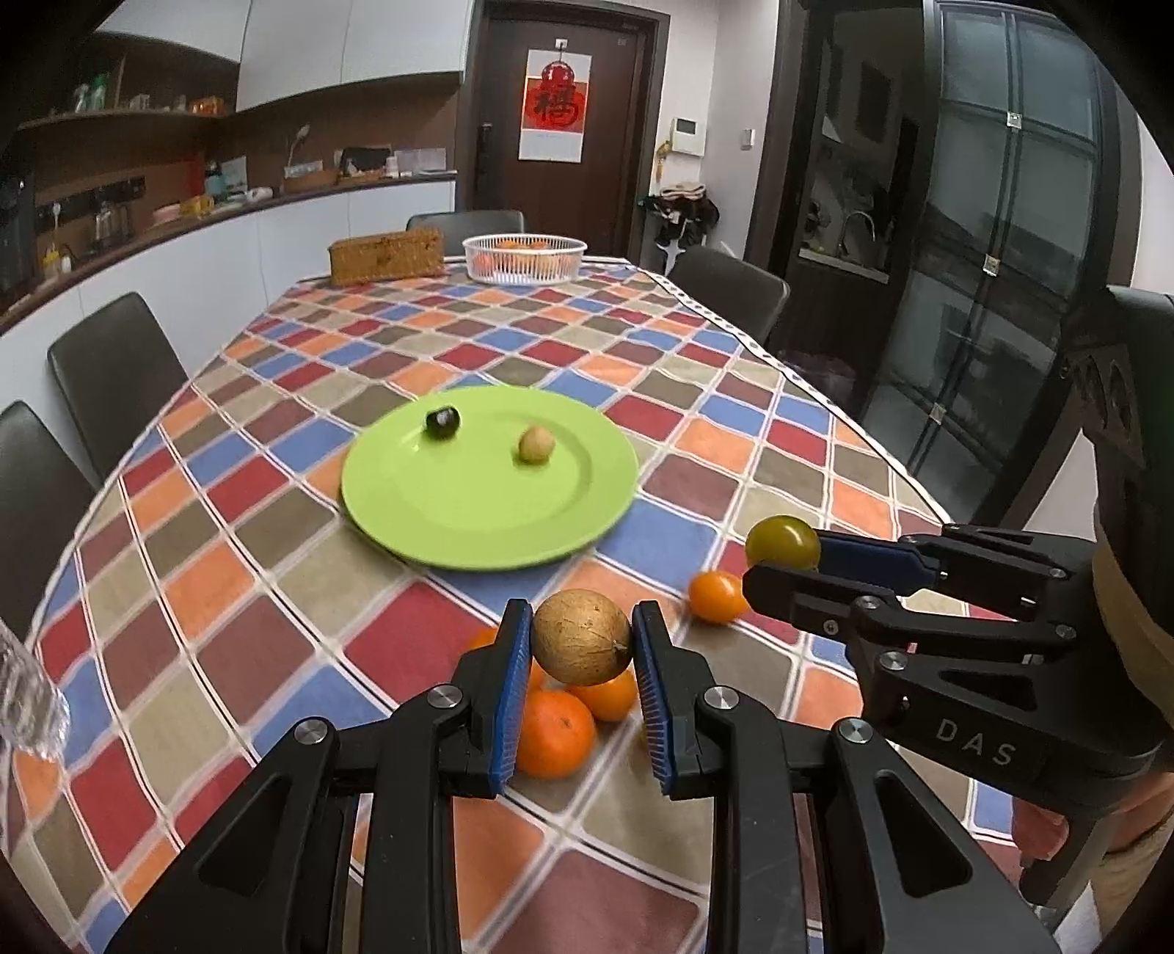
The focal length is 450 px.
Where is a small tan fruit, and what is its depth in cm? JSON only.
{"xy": [580, 643], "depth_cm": 10.5}
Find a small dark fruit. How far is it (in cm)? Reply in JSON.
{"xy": [442, 422], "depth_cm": 35.1}
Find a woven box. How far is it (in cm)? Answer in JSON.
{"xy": [413, 253], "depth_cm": 80.4}
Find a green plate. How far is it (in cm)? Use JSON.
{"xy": [458, 501], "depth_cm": 30.8}
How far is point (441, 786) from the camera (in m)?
0.06
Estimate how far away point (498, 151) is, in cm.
176.8
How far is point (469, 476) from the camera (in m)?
0.33
